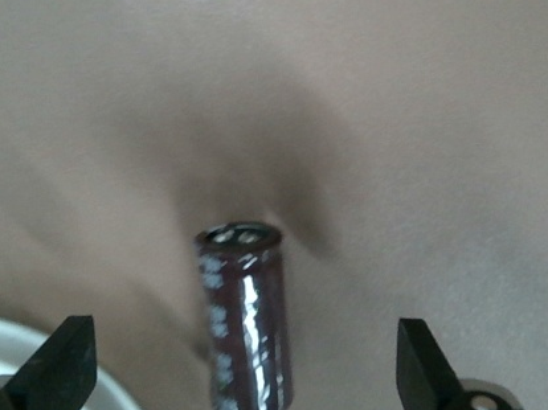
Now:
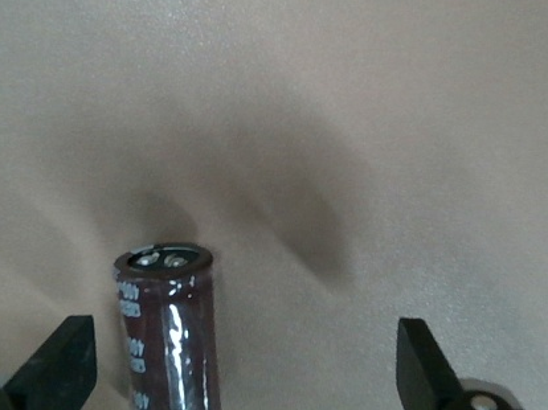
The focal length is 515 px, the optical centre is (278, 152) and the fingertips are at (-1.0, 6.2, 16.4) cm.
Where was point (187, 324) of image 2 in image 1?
[261, 295]
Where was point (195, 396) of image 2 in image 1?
[268, 359]
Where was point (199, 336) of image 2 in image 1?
[271, 305]
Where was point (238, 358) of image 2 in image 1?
[305, 325]
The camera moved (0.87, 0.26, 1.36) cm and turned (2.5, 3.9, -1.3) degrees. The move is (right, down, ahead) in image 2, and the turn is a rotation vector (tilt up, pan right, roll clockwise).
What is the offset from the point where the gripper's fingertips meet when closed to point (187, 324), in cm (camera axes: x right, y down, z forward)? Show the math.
Same point in image 1: (261, 295)
Lens distortion: small
Without the rotation = (261, 295) rotated by (-2.5, -3.9, 1.3) degrees = (222, 319)
Disparity in x = 222 − 187 = 35 px
Pixels from centre = 222 − 278 = -56 px
Depth = (focal length × move right − pixels from centre × move ahead) / disparity = (515 × 0.87 − (-56) × 1.36) / 35 = (448.05 − (-76.16)) / 35 = 524.21 / 35 = 15.0 cm
Right of the camera = (x − centre x) × depth / focal length = (187 − 278) × 15.0 / 515 = -2.7 cm
Down from the camera = (y − centre y) × depth / focal length = (324 − 152) × 15.0 / 515 = 5.0 cm
From the fingertips = (right, down, depth) − fingertips = (-2.7, 5.0, 15.0) − (-1.0, 6.2, 16.4) = (-1.7, -1.2, -1.4) cm
Would closing now pinch that exact spot? maybe
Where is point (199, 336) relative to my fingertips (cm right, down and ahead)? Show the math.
Same point in image 1: (271, 305)
Lens distortion: small
Without the rotation = (271, 305) rotated by (-2.5, -3.9, 1.3) degrees = (232, 330)
Disparity in x = 232 − 199 = 33 px
Pixels from centre = 232 − 278 = -46 px
Depth = (focal length × move right − pixels from centre × move ahead) / disparity = (515 × 0.87 − (-46) × 1.36) / 33 = (448.05 − (-62.56)) / 33 = 510.61 / 33 = 15.5 cm
Right of the camera = (x − centre x) × depth / focal length = (199 − 278) × 15.5 / 515 = -2.4 cm
Down from the camera = (y − centre y) × depth / focal length = (336 − 152) × 15.5 / 515 = 5.5 cm
From the fingertips = (right, down, depth) − fingertips = (-2.4, 5.5, 15.5) − (-1.0, 6.2, 16.4) = (-1.4, -0.7, -0.9) cm
Would closing now pinch that exact spot? yes
